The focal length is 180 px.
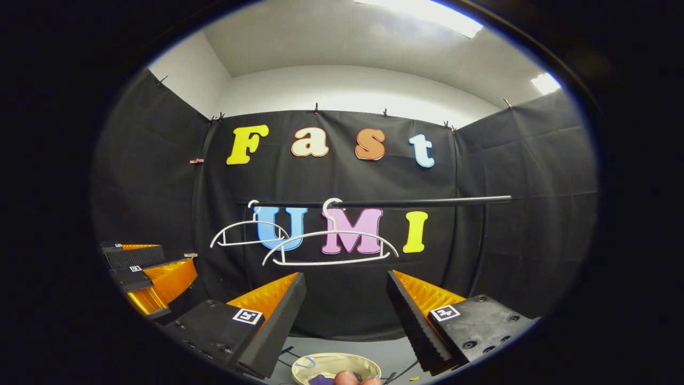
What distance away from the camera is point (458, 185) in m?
1.077

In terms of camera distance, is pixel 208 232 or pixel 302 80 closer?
pixel 208 232

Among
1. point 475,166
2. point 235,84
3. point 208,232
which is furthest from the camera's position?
point 235,84

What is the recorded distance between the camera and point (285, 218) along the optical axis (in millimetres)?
906

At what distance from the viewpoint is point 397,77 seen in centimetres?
154.2

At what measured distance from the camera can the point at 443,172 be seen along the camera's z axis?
1084 mm

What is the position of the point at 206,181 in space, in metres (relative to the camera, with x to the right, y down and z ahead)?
(-0.890, -0.111, 0.844)

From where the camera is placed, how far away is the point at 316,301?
878 mm

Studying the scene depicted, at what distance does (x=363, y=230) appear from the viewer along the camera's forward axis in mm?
928

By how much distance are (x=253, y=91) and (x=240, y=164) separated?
1.097 m

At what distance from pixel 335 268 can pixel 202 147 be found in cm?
128.0

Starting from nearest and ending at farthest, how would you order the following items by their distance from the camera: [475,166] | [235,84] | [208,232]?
1. [208,232]
2. [475,166]
3. [235,84]

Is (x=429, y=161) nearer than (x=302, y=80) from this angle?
Yes

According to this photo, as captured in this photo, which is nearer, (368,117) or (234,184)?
(234,184)

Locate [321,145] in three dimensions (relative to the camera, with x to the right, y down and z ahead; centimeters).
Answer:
(-13.3, -35.8, 101.0)

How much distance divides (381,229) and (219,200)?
1.013 metres

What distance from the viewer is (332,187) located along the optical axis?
970 mm

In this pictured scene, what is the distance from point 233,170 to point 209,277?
2.807 feet

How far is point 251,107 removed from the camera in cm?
122.0

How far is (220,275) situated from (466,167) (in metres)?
1.977

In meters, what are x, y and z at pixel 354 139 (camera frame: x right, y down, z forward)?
(0.073, -0.420, 1.046)

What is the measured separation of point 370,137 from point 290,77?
1.306 metres

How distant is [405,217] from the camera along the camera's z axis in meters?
0.972
